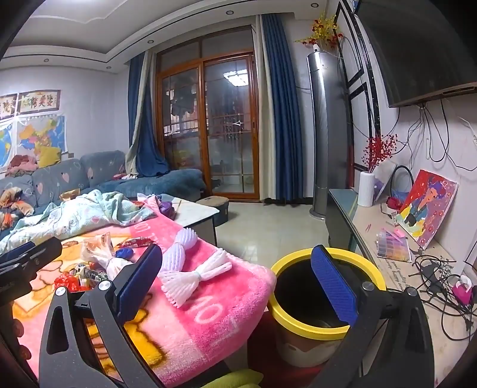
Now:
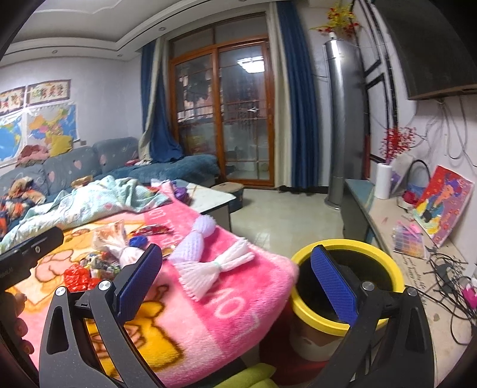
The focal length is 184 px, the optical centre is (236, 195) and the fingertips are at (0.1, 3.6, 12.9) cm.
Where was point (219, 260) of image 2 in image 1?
[199, 270]
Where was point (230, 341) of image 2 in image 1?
[209, 345]
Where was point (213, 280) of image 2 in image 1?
[193, 288]
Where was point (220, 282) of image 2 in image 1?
[200, 290]
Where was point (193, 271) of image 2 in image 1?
[174, 279]
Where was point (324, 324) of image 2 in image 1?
[307, 330]
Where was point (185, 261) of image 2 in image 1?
[167, 270]
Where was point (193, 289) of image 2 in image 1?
[173, 296]
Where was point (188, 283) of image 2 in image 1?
[169, 290]
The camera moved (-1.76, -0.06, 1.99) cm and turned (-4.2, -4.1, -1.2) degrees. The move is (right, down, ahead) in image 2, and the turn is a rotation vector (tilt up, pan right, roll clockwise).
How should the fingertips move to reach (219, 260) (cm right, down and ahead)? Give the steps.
Same point in image 1: (199, 270)
Lens distortion: small
Corrected for the turn = (199, 270) rotated by (4.2, 4.1, 1.2) degrees = (212, 253)
Parallax in x = 212 - 219 = -7 px, too small to triangulate
Estimated depth: about 29.1 cm
Right of the camera: about -2.9 cm
Down from the camera: about 10.7 cm
Offset = (right, down, depth) - fingertips = (-2.9, 10.7, 29.1) - (0.1, 3.6, 12.9) = (-3.0, 7.1, 16.2) cm
Is that point where the fingertips would close? no
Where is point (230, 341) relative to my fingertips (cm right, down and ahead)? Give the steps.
Same point in image 1: (209, 345)
Lens distortion: too large to triangulate
Estimated depth: about 18.1 cm
Right of the camera: about -0.9 cm
Down from the camera: about 18.7 cm
Offset = (right, down, depth) - fingertips = (-0.9, 18.7, 18.1) - (0.1, 3.6, 12.9) = (-1.0, 15.1, 5.2) cm
Is that point where the fingertips would close? no
